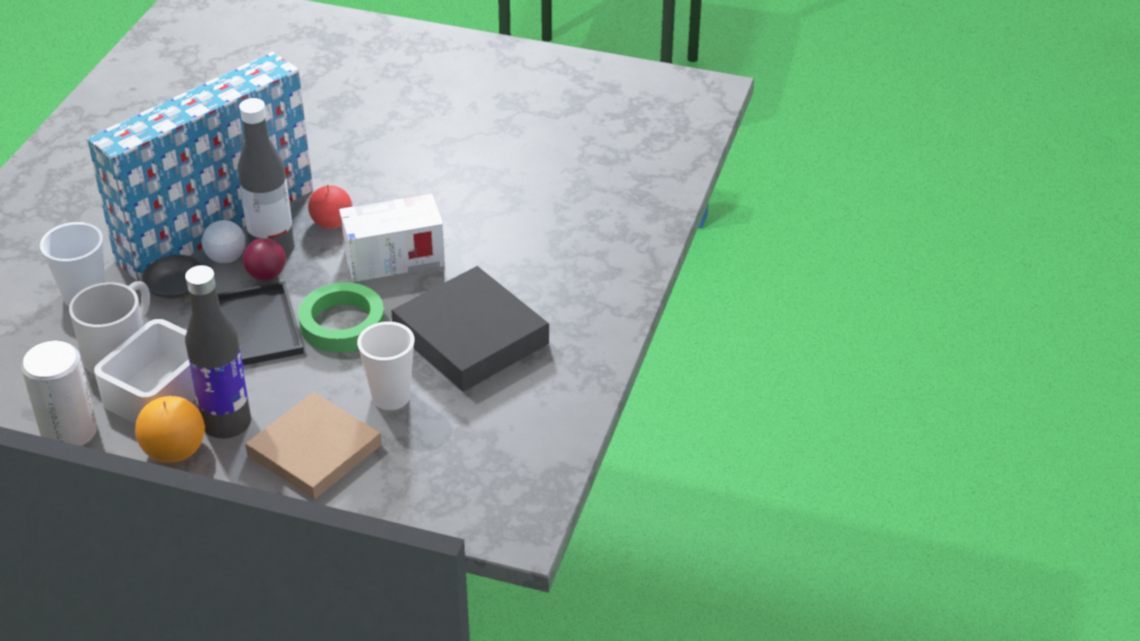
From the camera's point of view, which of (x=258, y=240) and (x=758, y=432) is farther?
(x=758, y=432)

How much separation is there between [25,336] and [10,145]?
2013 millimetres

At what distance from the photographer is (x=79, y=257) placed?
215.8cm

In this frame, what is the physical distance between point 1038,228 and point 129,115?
6.990 feet

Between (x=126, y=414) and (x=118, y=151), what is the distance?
0.332 m

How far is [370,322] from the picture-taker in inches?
85.38

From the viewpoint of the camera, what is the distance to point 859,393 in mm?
3432

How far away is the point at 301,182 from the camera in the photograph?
2.387m

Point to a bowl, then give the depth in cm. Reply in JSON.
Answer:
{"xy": [169, 275], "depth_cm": 226.7}

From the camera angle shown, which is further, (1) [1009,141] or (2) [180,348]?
(1) [1009,141]

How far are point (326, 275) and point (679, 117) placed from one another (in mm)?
606

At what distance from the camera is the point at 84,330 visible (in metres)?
2.081

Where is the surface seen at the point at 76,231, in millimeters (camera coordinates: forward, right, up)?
(2215, -637, 114)

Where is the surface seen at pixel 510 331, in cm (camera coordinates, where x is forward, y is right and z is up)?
(213.9, -7.4, -1.4)

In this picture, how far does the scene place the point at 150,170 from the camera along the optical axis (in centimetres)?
218.1

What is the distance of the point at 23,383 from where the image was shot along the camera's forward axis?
211.8 cm

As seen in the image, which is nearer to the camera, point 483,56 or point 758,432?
point 483,56

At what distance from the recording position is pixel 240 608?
1.603m
